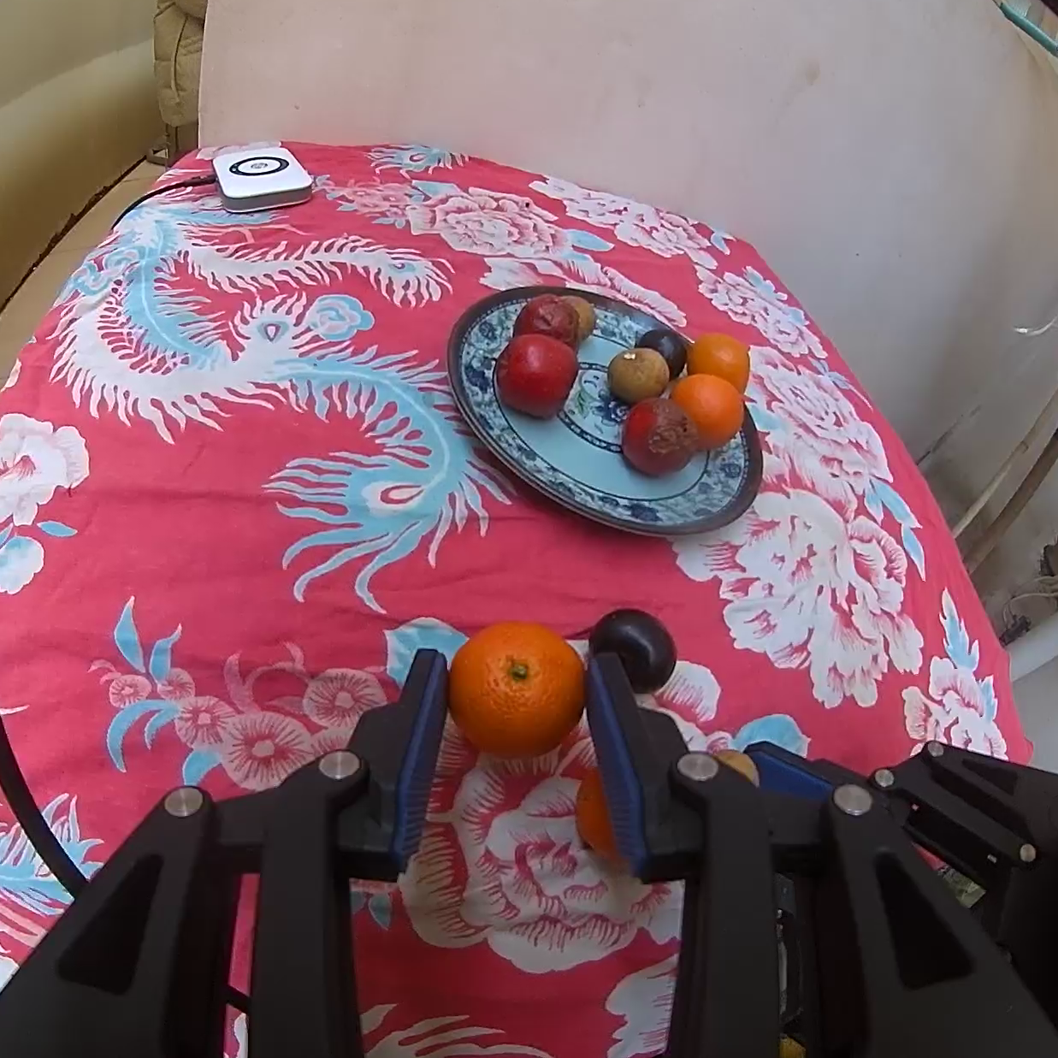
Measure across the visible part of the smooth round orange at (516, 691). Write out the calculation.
Physical size ≈ 3.2 cm
Opposite edges: (516, 622), (516, 757)
Apparent size = 757 - 622 = 135 px
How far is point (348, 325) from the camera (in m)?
0.213
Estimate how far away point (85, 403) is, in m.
0.156
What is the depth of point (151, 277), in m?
0.199
